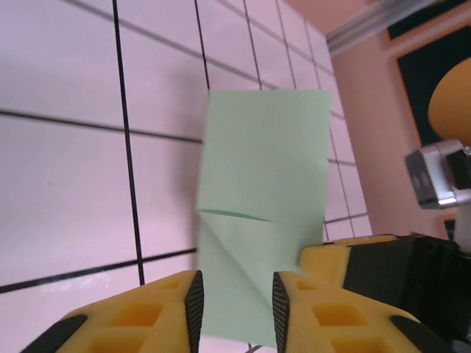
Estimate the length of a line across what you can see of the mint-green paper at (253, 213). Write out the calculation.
True size ≈ 9.3 cm
Edge pixels: (198, 209), (322, 220)
Size in the image = √((322 − 198)² + (220 − 209)²) = 124 px
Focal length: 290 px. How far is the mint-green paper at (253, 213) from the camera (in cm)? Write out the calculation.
Distance = focal length × true size / size in the image = 290 × 9.3 / 124 = 21.8 cm
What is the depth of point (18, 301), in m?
0.155
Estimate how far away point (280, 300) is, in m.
0.085
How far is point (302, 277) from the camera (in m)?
0.085
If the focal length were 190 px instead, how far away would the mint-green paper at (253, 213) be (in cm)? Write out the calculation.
Distance = focal length × true size / size in the image = 190 × 9.3 / 124 = 14.3 cm
